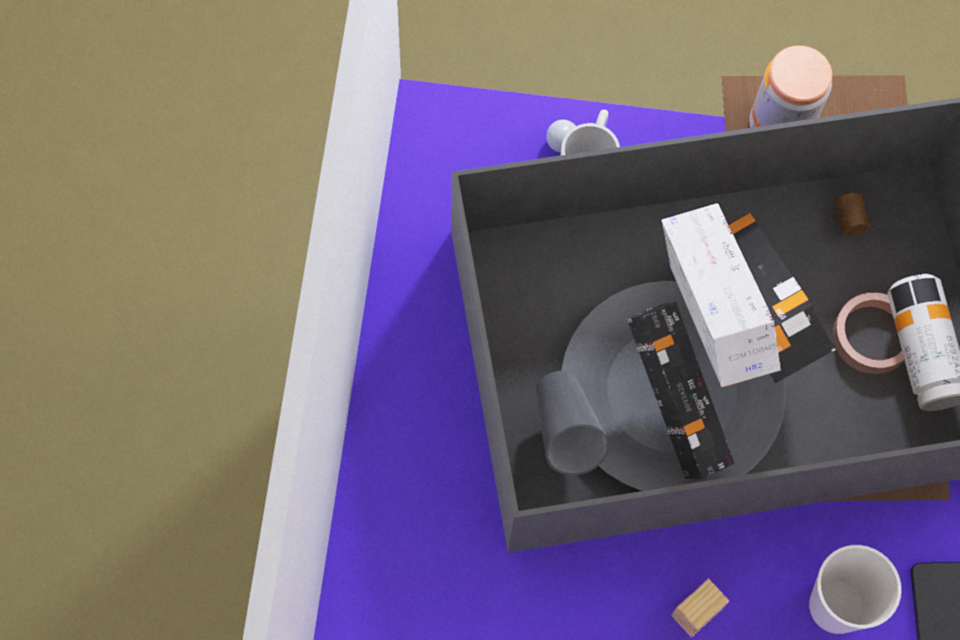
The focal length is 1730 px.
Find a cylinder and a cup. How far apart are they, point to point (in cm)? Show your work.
Cylinder: pixel (852, 214), depth ≈ 207.4 cm
Cup: pixel (569, 425), depth ≈ 187.7 cm
Gap across the image ≈ 42.3 cm
Depth gap = 207.4 - 187.7 = 19.7 cm
Distance = sqrt(gap across the image^2 + depth gap^2) = sqrt(42.3^2 + 19.7^2) = 46.7 cm
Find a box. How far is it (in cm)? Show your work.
Pixel: (721, 295)
Edge pixels: (689, 308), (753, 281)
Span in pixels = sqrt((753 - 689)^2 + (308 - 281)^2) = 69 px
Physical span ≈ 7.7 cm
Depth = focal length * physical span / span in pixels = 1730 * 7.7 / 69 = 193.1 cm
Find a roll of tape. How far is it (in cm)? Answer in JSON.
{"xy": [846, 347], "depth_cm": 202.5}
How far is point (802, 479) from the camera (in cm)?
186.3
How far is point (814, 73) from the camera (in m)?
2.022
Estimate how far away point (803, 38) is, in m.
3.138
